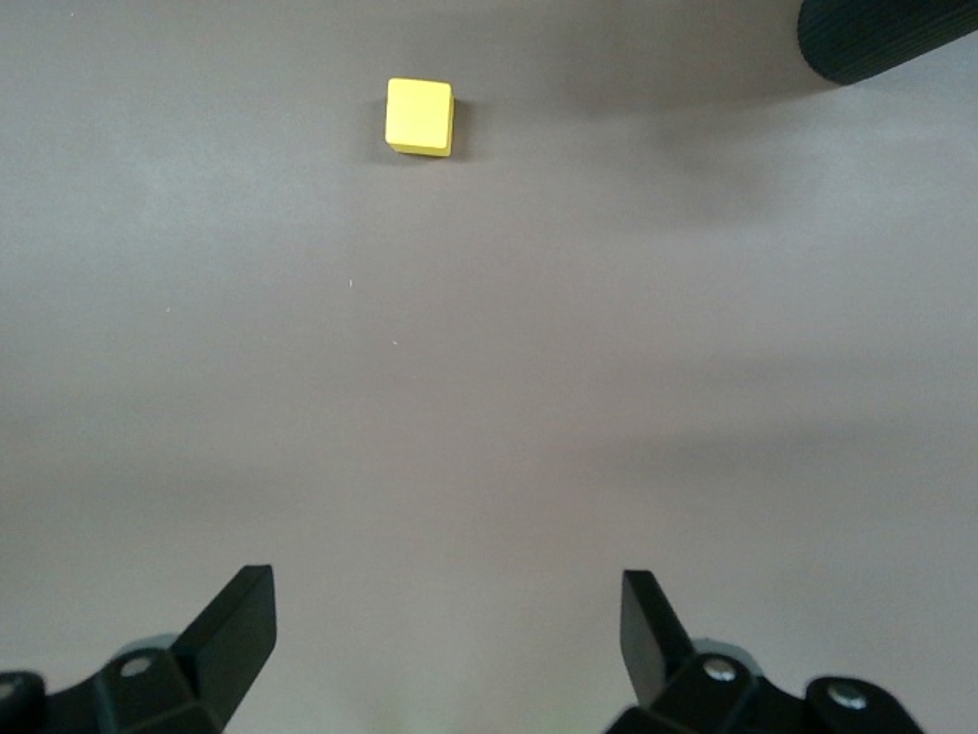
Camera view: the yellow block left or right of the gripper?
Left.
